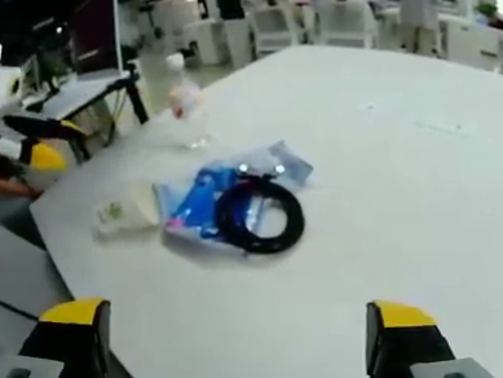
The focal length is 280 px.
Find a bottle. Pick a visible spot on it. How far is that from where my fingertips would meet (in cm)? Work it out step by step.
Where the fingertips would meet: pixel (252, 290), depth ≈ 12.8 cm
Bottle: pixel (185, 97), depth ≈ 46.7 cm
Forward = object depth − fingertip depth = 46.7 − 12.8 = 33.9 cm
Right of the fingertips ≈ -9.0 cm
Down from the fingertips ≈ -19.7 cm
Straight-line distance = √(forward² + right² + down²) = √(33.9² + (-9.0)² + (-19.7)²) = 40.2 cm
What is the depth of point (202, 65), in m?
3.777
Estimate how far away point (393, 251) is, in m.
0.256
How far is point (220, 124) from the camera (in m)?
0.589
